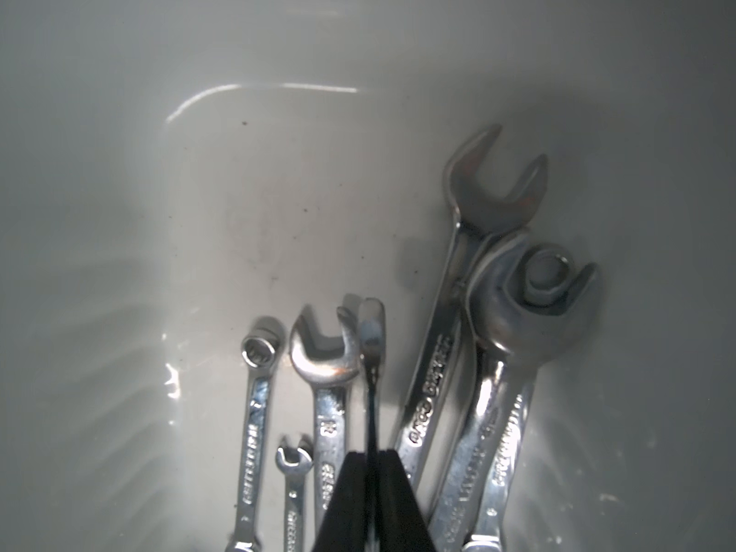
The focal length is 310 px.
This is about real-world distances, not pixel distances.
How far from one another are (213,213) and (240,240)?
0.038 feet

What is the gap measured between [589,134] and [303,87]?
7.9 cm

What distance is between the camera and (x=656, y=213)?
91mm

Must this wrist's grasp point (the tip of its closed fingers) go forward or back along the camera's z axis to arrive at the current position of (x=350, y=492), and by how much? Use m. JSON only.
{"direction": "back", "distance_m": 0.022}

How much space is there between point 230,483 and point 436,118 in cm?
15.2

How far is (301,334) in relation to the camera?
0.350 ft

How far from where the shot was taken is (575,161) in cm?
8.9

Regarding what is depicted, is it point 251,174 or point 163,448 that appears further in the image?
point 163,448

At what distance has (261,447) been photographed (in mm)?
122

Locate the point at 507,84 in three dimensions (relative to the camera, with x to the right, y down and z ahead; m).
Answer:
(0.037, -0.048, 0.085)

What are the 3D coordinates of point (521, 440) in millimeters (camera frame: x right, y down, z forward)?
(56, 56, 114)

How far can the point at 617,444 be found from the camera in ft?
0.368

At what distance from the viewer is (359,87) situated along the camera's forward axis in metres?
0.086

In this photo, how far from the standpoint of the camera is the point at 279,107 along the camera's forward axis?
8.8 centimetres

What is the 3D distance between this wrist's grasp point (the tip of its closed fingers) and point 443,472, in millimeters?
44

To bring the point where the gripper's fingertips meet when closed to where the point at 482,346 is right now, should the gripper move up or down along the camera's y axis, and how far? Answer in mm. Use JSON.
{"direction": "up", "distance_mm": 31}

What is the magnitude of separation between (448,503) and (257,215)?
4.77 inches

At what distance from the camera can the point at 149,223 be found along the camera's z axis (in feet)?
0.330

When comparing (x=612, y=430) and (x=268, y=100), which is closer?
(x=268, y=100)

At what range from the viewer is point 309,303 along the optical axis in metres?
0.106

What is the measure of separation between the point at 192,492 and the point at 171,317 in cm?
7.7

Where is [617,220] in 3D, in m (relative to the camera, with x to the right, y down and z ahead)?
(0.072, -0.015, 0.092)

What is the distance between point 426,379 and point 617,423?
69 mm

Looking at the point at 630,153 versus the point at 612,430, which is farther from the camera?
the point at 612,430

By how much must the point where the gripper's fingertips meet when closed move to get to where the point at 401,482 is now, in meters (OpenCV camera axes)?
(0.010, -0.004, -0.017)
